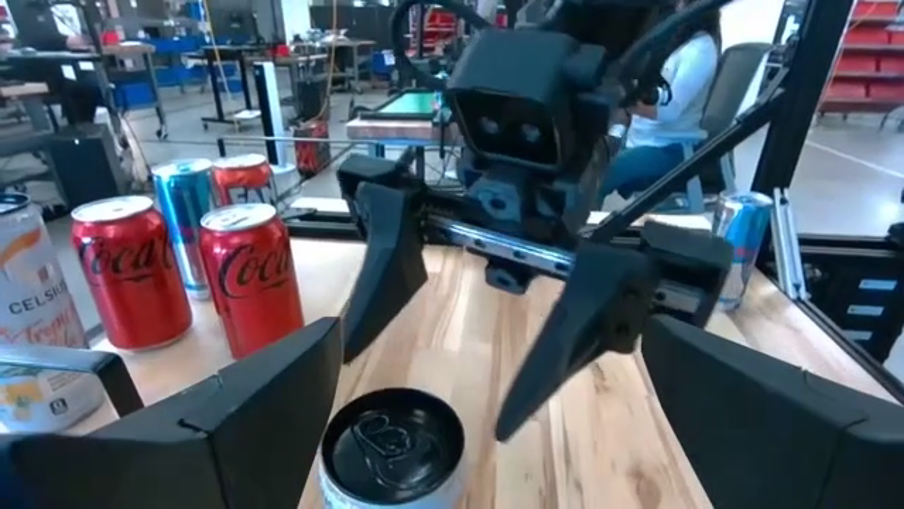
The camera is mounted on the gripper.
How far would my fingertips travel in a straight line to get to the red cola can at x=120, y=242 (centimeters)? 35.8
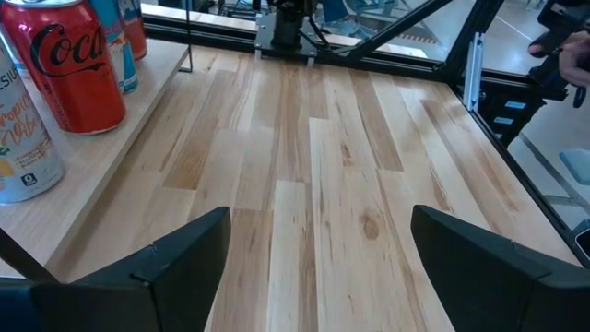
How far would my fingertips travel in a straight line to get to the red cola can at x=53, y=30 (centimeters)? 26.6
